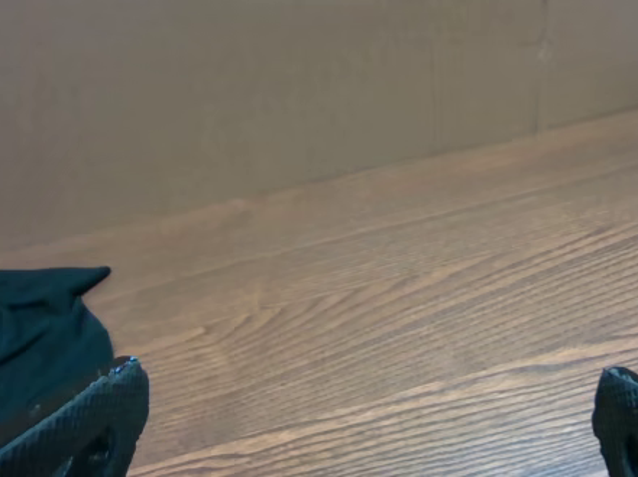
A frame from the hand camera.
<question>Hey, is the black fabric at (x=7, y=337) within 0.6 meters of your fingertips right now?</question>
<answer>yes</answer>
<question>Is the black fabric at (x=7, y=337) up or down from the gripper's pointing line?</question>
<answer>down</answer>
